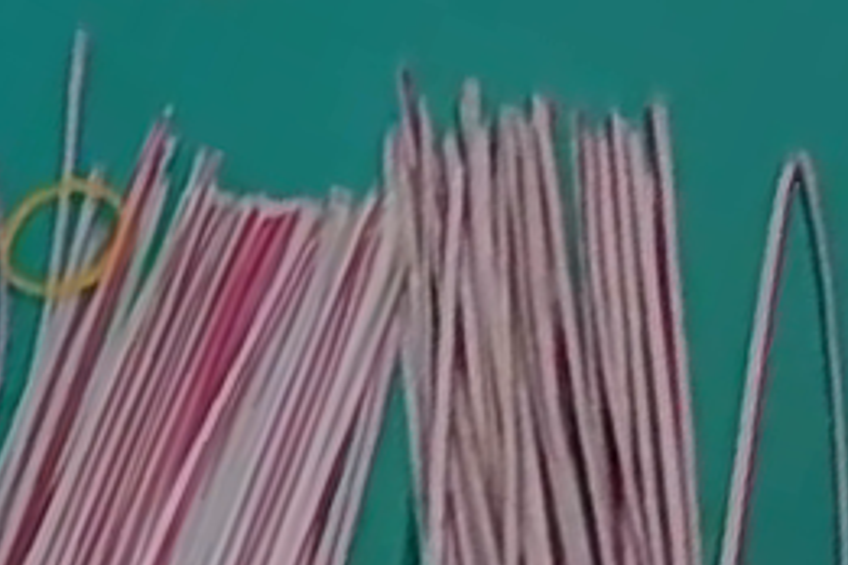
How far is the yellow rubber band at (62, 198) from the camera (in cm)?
47.5
